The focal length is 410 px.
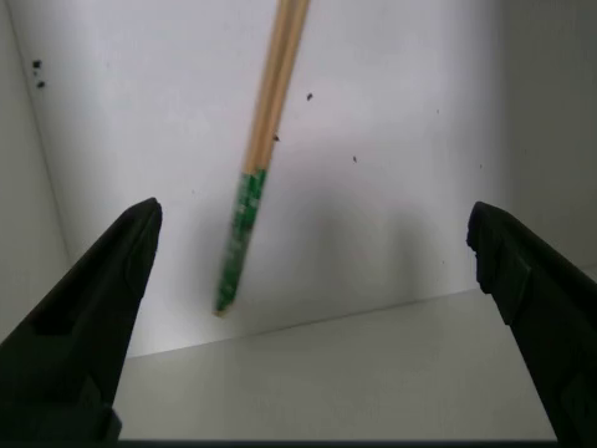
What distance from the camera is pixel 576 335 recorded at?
76 millimetres

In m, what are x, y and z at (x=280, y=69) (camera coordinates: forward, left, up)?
(0.198, 0.010, 0.076)

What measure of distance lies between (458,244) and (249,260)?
0.116 meters

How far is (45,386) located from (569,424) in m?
0.094

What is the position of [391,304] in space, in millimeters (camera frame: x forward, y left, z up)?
(228, -51, -45)

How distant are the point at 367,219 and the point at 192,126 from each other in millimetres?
103

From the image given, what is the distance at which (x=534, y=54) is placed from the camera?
0.216m

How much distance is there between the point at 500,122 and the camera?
8.64 inches

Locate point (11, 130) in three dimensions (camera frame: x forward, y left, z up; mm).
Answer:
(168, 123, 40)

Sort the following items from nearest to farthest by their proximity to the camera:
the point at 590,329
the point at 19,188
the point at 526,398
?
the point at 590,329, the point at 526,398, the point at 19,188

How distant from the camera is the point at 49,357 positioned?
0.216ft

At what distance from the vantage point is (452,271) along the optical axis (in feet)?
0.752

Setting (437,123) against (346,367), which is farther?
(437,123)

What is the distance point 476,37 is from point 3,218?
9.23 inches

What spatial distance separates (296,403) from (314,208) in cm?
9.6

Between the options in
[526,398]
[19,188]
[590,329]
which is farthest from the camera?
[19,188]

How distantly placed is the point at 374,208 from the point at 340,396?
0.098m

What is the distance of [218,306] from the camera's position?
0.714 ft

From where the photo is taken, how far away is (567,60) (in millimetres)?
218

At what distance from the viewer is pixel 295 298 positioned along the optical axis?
22.1 centimetres

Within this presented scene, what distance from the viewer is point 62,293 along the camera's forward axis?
0.079m
